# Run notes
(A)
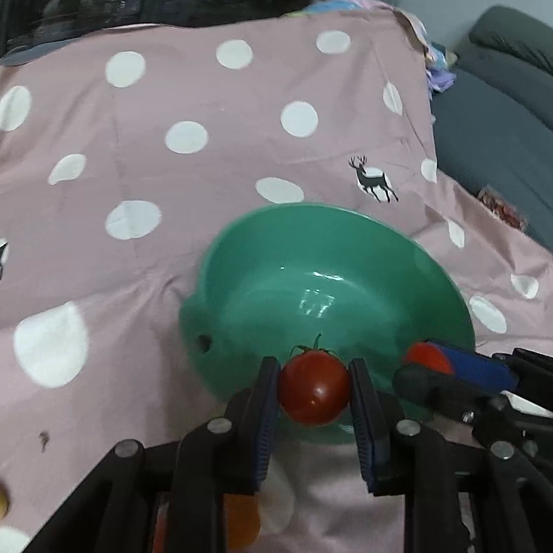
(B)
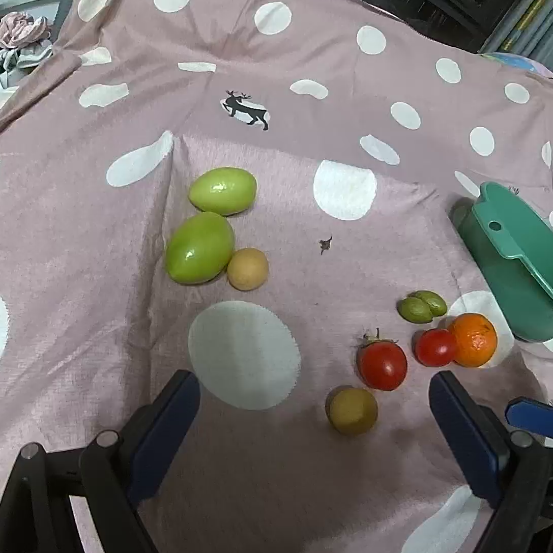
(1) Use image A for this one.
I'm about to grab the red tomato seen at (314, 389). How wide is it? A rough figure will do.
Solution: Approximately 3 cm.
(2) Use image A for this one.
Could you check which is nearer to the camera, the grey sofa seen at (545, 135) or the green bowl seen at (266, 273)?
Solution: The closer one is the green bowl.
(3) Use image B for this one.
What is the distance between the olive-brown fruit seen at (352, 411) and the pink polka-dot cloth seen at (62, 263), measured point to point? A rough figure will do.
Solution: Somewhere around 20 cm.
